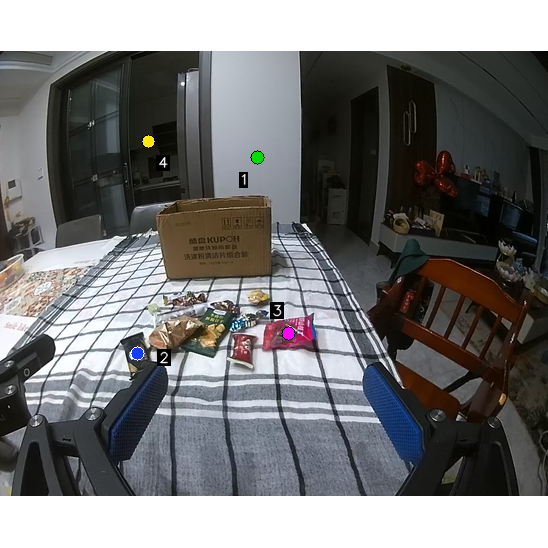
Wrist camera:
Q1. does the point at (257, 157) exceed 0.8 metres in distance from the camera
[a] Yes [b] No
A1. a

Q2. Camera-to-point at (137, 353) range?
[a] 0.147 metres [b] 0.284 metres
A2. b

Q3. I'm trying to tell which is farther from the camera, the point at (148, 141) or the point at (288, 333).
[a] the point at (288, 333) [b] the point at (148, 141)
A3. b

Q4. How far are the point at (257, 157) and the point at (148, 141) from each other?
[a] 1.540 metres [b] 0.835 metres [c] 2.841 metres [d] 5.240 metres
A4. c

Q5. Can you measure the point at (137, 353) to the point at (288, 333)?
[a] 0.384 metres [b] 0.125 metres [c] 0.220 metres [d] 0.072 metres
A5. c

